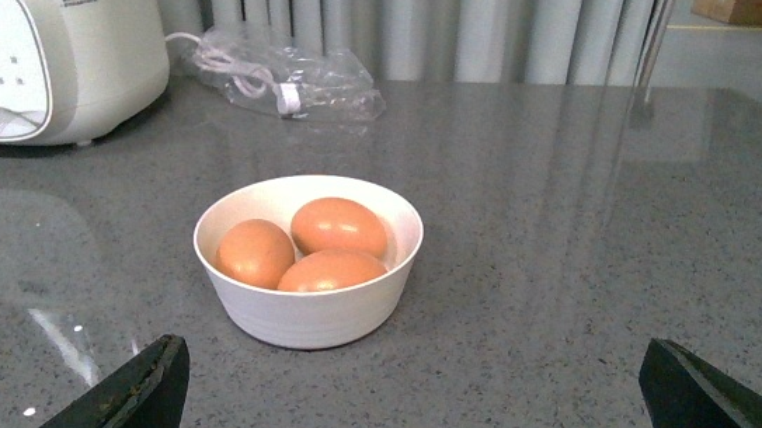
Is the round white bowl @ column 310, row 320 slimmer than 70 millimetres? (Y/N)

N.

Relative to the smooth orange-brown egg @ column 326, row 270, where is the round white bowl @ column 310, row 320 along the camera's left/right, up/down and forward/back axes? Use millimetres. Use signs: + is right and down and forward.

-6, +22, -10

